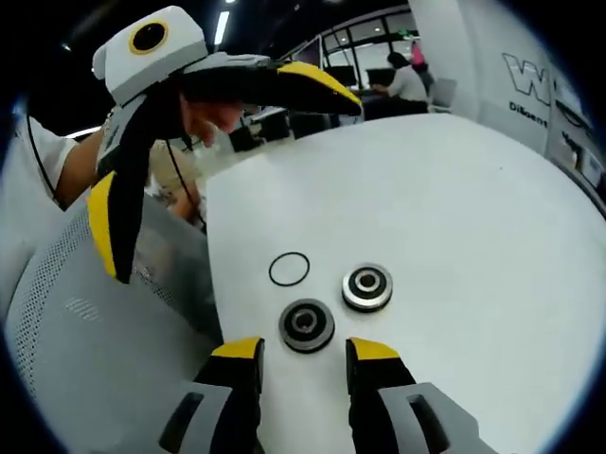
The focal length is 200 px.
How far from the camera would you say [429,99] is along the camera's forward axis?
58.88 inches

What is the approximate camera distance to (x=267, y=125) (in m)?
3.299

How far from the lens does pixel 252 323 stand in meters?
0.166

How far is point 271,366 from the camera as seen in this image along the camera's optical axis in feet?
0.439

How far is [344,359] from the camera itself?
0.128 metres

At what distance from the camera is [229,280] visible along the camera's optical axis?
0.683 feet

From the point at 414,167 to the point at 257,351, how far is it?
362mm

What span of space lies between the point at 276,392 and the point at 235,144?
13.042 feet

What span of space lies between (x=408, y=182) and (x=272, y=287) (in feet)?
0.831

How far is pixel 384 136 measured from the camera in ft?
1.489

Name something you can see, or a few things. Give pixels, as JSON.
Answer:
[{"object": "loose black rubber ring", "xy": [289, 268]}]

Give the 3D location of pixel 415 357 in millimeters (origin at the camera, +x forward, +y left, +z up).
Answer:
(113, -81, -87)

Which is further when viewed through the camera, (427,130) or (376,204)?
(427,130)

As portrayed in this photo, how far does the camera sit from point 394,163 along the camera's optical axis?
12.99 inches

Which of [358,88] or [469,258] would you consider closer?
[469,258]

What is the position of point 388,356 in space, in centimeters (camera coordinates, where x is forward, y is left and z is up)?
(7.5, -3.8, -5.3)

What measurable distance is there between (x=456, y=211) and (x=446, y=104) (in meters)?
2.097

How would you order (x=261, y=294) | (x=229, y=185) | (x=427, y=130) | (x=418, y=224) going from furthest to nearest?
1. (x=427, y=130)
2. (x=229, y=185)
3. (x=418, y=224)
4. (x=261, y=294)
